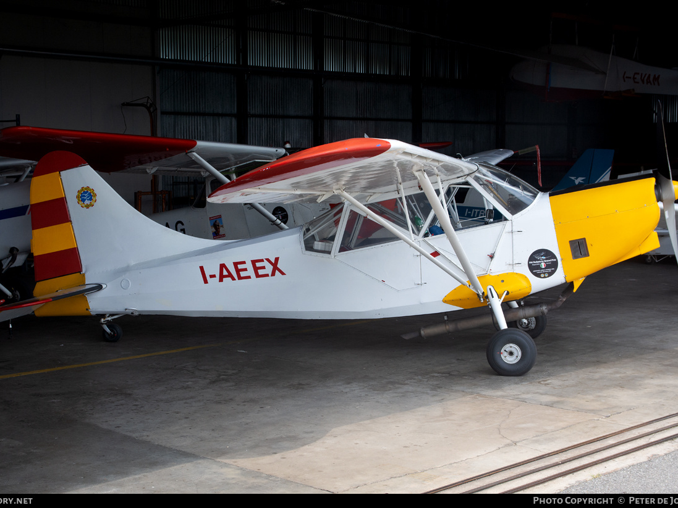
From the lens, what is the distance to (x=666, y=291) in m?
11.6

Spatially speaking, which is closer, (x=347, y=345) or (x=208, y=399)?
(x=208, y=399)

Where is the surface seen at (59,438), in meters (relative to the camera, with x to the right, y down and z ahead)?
(-2.06, 1.36, 5.04)

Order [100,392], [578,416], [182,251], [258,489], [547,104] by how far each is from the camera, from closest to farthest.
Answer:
[258,489], [578,416], [100,392], [182,251], [547,104]

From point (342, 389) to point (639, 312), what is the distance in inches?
217

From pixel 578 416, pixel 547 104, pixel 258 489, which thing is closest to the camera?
pixel 258 489

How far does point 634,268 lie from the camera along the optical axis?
14.6 m

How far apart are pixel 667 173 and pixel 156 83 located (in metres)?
16.0

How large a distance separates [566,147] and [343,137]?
1244 centimetres

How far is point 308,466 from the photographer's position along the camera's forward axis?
4.42 metres

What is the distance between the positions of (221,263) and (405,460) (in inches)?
137

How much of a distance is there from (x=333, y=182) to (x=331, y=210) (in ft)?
4.34

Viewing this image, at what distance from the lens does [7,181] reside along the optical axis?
1801 centimetres

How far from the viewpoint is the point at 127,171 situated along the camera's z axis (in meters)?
11.5

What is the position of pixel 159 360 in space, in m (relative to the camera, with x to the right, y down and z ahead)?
(-1.98, 1.17, 7.55)

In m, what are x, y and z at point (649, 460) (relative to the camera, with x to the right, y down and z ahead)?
(1.97, 1.31, 4.41)

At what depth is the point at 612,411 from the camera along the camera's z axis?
543cm

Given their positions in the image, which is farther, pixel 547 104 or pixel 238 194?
pixel 547 104

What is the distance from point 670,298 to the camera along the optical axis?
10929mm

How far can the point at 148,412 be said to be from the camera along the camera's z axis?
570 cm

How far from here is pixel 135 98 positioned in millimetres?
19558

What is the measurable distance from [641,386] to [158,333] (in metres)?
5.89
